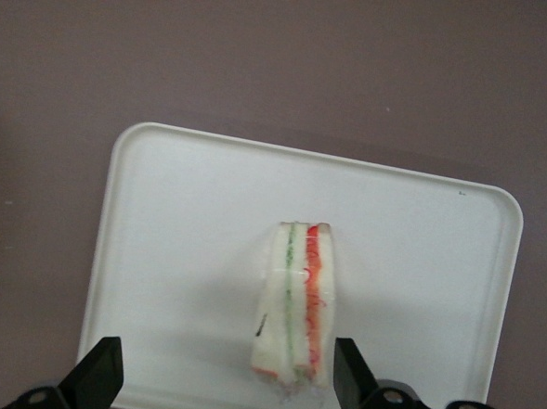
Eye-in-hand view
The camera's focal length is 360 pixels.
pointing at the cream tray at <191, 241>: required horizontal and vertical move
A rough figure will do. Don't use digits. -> left by forty-nine millimetres; up by nine millimetres
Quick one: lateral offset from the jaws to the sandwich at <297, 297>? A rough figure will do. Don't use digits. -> right by forty-six millimetres
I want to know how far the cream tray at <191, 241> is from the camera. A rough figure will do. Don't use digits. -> three hundred thirty-nine millimetres
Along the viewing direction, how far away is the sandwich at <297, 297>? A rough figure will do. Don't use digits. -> two hundred ninety-six millimetres
